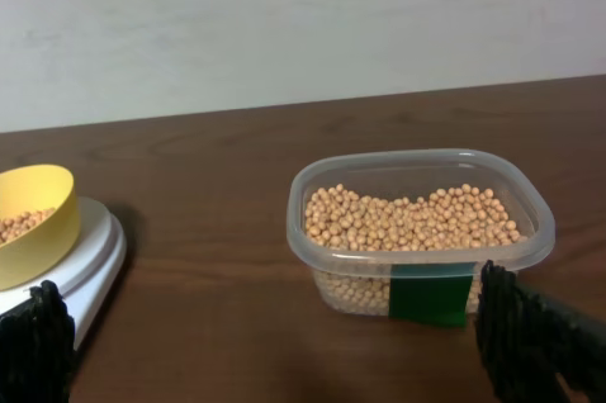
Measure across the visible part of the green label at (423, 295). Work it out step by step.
Real size: about 4.5 cm
Opposite edges: (391, 295), (468, 295)
Size in pixels = 468 - 391 = 77 px
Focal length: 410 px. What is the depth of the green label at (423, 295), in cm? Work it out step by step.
Distance from the camera = focal length * real size / size in pixels = 410 * 4.5 / 77 = 24.0 cm
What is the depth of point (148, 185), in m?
0.479
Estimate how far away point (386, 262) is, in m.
0.237
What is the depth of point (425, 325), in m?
0.273
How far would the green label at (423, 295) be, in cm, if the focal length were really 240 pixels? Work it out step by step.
Distance from the camera = focal length * real size / size in pixels = 240 * 4.5 / 77 = 14.0 cm
